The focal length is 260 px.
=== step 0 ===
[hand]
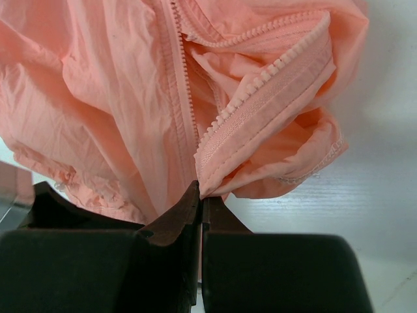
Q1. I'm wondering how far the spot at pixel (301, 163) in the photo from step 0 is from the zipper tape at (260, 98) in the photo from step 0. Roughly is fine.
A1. 4 cm

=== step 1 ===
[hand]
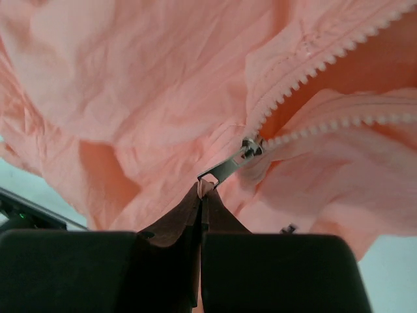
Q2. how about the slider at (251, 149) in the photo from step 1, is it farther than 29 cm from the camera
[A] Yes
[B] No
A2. B

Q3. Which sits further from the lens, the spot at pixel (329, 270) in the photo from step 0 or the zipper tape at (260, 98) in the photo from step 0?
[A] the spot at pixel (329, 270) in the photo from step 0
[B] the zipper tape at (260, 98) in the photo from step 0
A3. B

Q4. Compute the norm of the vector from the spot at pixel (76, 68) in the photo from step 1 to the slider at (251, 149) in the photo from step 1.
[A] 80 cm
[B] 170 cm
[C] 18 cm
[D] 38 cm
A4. C

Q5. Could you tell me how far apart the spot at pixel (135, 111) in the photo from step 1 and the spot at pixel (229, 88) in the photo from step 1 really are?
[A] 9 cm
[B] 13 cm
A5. A

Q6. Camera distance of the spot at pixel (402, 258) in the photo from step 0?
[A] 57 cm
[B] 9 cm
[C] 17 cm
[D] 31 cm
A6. C

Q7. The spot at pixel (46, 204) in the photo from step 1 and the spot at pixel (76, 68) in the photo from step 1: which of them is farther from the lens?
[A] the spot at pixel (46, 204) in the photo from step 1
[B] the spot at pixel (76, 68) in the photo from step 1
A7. A

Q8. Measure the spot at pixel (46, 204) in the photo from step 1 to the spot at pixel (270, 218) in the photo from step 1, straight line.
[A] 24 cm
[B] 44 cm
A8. B

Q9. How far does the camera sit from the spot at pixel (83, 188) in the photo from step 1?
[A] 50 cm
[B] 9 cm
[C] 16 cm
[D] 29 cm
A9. D

